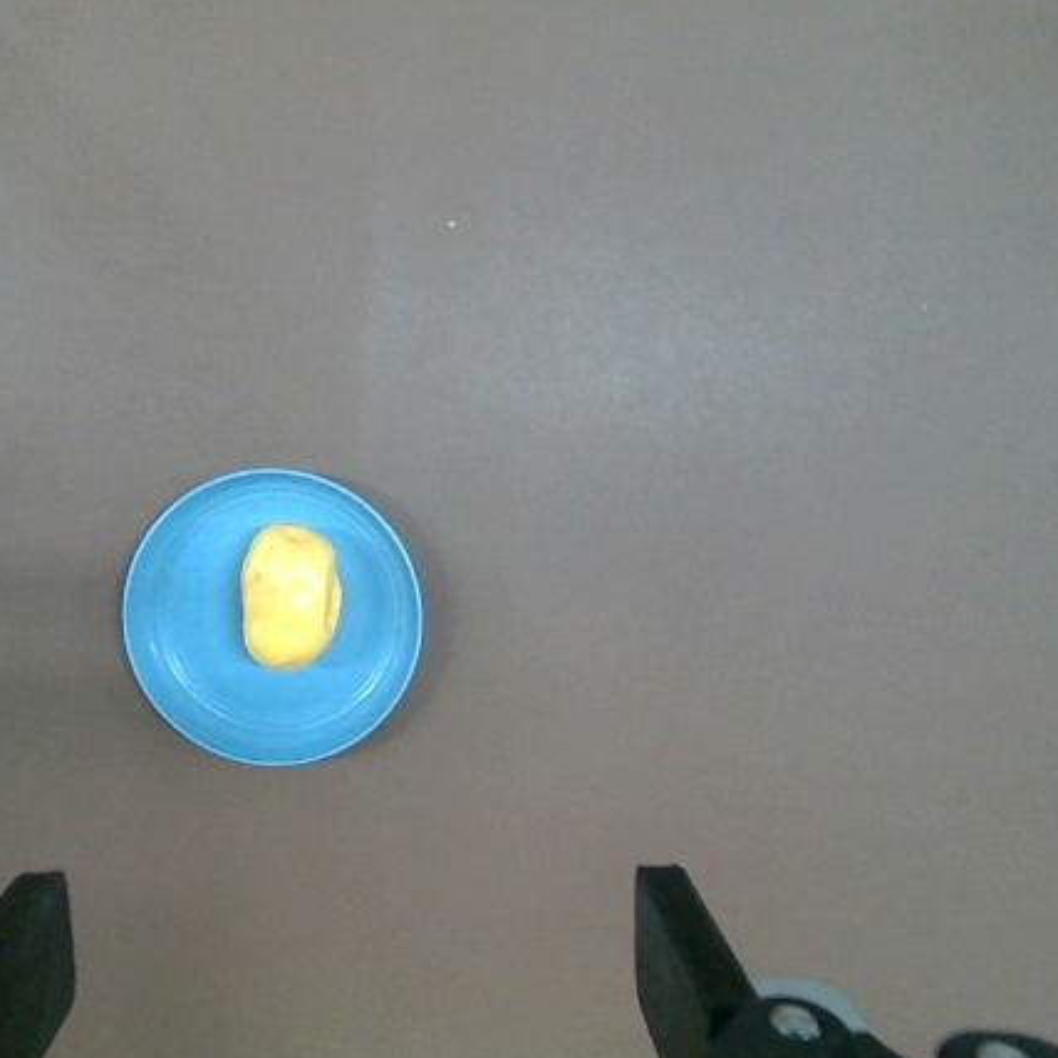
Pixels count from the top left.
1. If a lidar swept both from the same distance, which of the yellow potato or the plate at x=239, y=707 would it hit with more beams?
the plate
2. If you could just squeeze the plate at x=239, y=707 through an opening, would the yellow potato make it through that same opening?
yes
